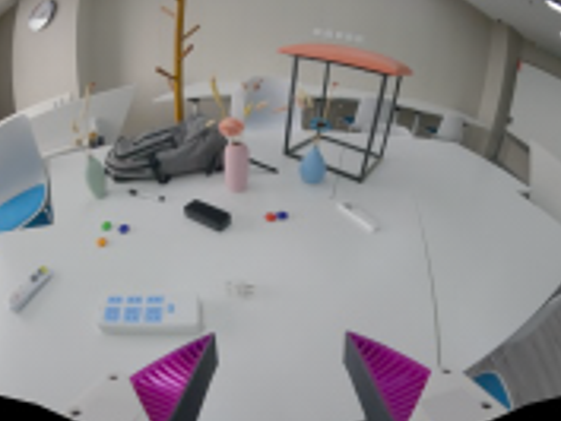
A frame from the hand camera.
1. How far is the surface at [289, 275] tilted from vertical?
about 90 deg
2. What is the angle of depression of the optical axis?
about 35 deg
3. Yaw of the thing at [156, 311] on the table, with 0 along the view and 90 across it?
about 76 deg
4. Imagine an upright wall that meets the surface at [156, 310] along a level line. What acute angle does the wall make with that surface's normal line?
about 0 deg
